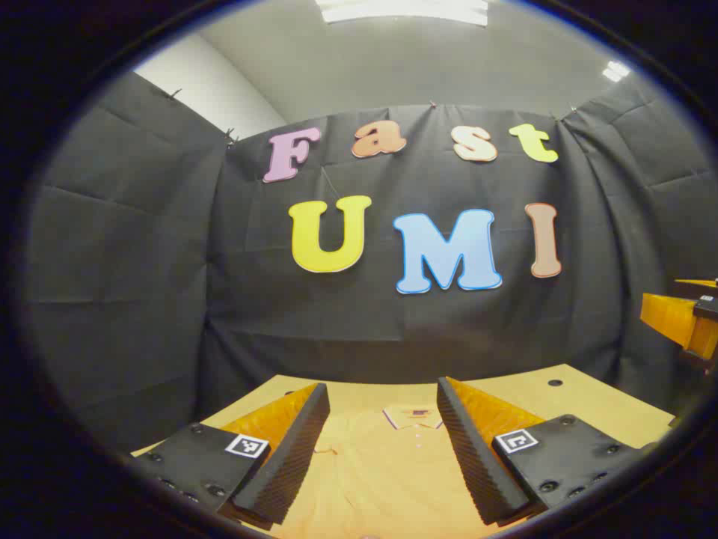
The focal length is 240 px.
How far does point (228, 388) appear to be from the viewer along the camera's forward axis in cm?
60.1

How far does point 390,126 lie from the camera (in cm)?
58.4

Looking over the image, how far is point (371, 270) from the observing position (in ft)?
1.81

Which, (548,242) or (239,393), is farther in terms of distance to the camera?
(239,393)

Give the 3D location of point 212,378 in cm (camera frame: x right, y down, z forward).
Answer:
(-49.5, 39.9, 60.7)

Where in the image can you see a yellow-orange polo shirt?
[381, 471]

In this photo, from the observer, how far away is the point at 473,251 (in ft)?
1.62

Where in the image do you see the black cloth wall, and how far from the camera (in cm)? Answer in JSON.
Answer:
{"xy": [381, 329], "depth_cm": 52.7}

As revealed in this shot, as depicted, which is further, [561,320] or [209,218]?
[209,218]

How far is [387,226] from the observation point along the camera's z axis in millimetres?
556

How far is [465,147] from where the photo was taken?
1.741 feet

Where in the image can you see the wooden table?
(589, 408)

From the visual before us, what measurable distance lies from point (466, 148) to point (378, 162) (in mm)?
250

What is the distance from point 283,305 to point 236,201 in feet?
1.25

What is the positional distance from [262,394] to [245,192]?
23.84 inches

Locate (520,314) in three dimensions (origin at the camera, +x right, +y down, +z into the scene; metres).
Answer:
(0.369, 0.115, 0.451)

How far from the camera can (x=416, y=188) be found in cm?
55.3

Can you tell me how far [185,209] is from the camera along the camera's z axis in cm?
59.8

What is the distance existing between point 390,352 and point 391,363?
30 millimetres

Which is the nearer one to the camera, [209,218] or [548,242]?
[548,242]
